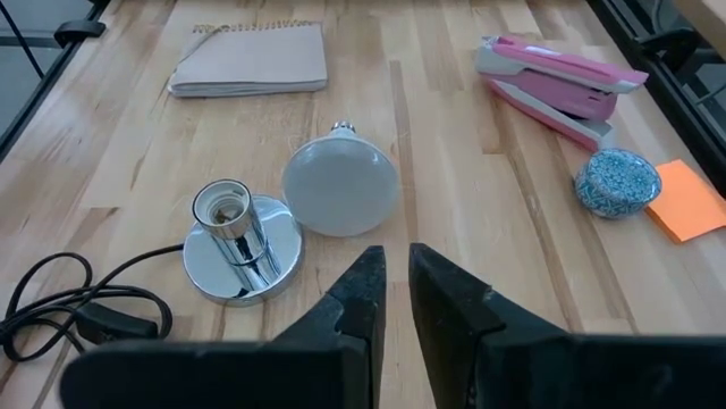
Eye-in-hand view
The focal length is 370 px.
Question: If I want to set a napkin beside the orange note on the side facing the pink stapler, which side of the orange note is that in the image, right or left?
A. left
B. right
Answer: A.

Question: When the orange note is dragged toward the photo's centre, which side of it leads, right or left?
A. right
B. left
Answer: B.

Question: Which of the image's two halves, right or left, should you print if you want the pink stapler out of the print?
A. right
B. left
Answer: B.

